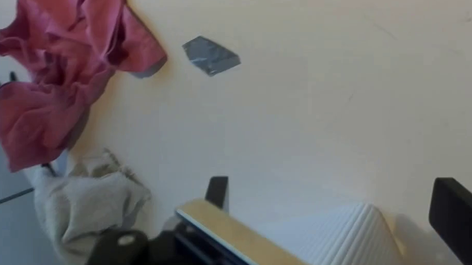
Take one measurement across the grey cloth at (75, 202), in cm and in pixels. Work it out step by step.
Actual size ≈ 14.7 cm
Edge pixels: (45, 232), (117, 162)
Apparent size = √((117 − 45)² + (232 − 162)²) = 100 px
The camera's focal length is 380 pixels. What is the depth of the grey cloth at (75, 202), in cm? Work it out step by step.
Distance from the camera = focal length × actual size ÷ apparent size = 380 × 14.7 ÷ 100 = 55.9 cm
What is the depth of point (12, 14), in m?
0.572
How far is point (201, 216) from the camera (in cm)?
11.3
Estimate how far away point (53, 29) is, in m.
0.499
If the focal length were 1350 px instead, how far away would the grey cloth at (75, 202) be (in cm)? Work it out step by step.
Distance from the camera = focal length × actual size ÷ apparent size = 1350 × 14.7 ÷ 100 = 198.4 cm
